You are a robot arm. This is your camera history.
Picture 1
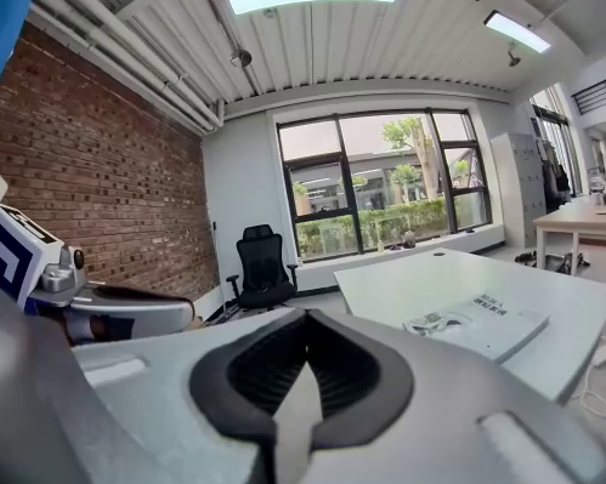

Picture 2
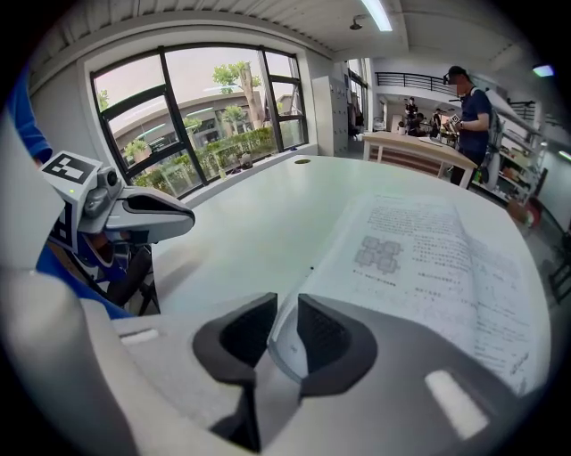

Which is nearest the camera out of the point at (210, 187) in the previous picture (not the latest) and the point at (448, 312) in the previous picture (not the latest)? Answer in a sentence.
The point at (448, 312) in the previous picture (not the latest) is nearer the lens.

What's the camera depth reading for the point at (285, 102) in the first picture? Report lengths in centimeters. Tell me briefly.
Maybe 209cm.

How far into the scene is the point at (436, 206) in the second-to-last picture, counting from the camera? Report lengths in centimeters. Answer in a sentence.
It's roughly 261cm from the lens.

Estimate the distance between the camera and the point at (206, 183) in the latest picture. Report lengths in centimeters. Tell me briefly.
Close to 180cm.

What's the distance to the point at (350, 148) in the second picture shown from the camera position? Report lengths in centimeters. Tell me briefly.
Roughly 358cm.

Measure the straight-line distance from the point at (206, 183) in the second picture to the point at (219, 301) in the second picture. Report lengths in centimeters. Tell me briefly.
Straight line: 216cm.

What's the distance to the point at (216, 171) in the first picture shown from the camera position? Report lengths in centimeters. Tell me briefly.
Approximately 238cm.

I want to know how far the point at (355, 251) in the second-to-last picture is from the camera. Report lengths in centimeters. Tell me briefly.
Somewhere near 276cm.

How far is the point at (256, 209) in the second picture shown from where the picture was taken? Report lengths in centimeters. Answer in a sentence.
It's roughly 27cm from the lens.

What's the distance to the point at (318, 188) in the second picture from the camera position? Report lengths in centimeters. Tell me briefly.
Roughly 29cm from the viewpoint.

